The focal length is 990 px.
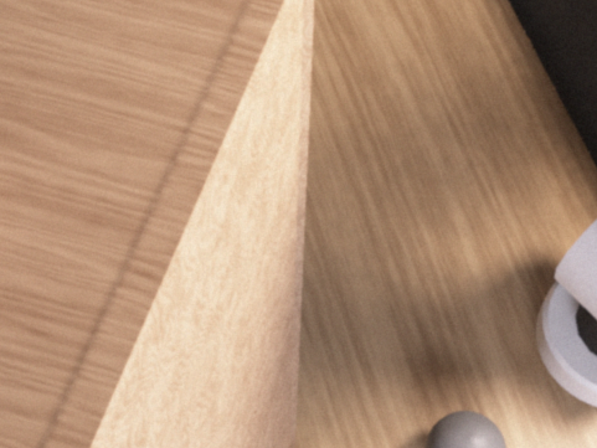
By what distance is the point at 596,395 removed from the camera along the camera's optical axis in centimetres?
84.6

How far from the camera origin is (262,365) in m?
0.522

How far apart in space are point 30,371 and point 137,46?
0.115 meters

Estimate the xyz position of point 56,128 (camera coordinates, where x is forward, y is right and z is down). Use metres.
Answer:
(0.308, -0.074, -0.029)

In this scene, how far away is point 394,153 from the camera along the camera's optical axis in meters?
1.003

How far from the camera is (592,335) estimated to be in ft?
2.756

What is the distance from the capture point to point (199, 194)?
0.296 metres

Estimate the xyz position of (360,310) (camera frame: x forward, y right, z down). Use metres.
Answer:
(0.912, 0.057, 0.080)

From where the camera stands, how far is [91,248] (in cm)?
28.6

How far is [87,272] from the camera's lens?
0.926ft

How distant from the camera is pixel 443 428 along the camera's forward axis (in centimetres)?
79.6

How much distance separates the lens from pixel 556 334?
86.4 centimetres

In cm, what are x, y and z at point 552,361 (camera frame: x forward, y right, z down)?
(86.4, 22.2, 12.1)
